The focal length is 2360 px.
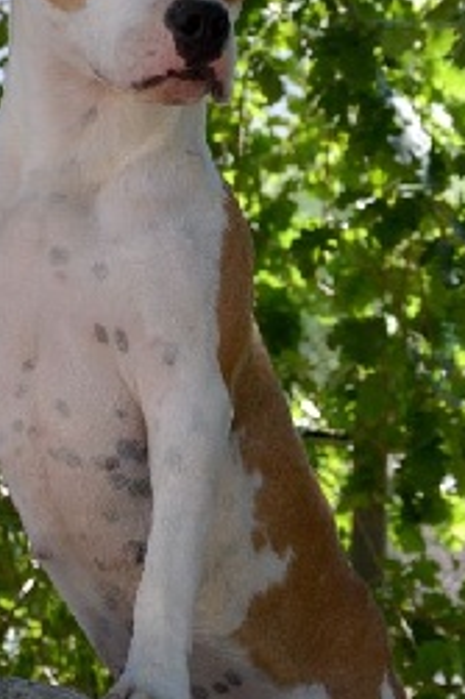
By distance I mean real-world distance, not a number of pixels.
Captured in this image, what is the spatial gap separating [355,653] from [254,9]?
2.47m

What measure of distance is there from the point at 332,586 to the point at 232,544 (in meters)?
0.19

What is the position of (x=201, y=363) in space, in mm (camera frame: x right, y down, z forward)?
(-35, 16, 2681)

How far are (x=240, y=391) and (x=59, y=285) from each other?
30cm

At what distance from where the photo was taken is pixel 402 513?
5.50 meters

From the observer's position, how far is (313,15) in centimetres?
510

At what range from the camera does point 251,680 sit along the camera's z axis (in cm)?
297

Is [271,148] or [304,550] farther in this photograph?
[271,148]

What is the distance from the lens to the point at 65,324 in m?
2.73

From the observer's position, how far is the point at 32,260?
2.74 metres

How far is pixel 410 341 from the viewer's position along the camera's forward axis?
5218mm

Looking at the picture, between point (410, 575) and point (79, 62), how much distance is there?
10.3ft

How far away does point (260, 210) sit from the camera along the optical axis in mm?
5605

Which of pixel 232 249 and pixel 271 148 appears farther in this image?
pixel 271 148

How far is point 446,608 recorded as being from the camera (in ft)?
18.9

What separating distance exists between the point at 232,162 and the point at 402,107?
2.11 feet

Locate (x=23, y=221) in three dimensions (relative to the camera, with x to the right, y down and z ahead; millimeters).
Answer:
(-244, -150, 2756)

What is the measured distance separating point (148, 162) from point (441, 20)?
158 cm

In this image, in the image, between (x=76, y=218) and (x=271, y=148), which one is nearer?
(x=76, y=218)

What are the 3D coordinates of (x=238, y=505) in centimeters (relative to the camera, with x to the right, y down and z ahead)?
(1, 19, 288)

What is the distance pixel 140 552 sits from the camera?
112 inches
